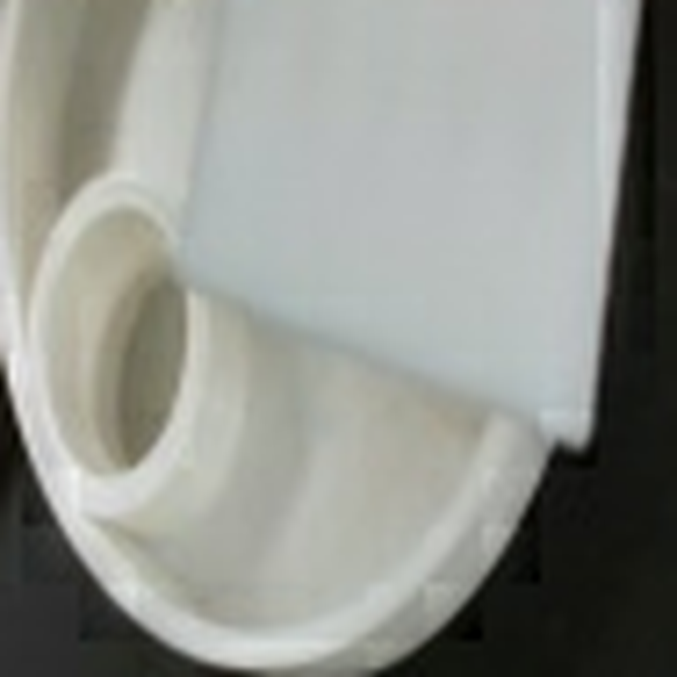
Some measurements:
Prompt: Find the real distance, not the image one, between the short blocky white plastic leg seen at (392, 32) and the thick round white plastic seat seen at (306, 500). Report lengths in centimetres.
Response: 9.9

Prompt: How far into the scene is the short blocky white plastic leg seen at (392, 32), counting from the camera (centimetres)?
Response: 9.7

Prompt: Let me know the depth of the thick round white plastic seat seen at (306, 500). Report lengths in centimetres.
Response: 19.0

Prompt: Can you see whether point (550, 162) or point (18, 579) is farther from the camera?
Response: point (18, 579)

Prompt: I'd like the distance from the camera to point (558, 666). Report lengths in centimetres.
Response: 19.1

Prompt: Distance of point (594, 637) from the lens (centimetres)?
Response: 19.0

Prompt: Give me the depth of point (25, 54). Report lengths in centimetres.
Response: 19.5

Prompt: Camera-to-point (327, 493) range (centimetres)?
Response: 19.0

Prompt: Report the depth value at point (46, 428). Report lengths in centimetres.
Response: 18.1

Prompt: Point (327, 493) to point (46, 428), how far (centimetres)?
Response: 4.6

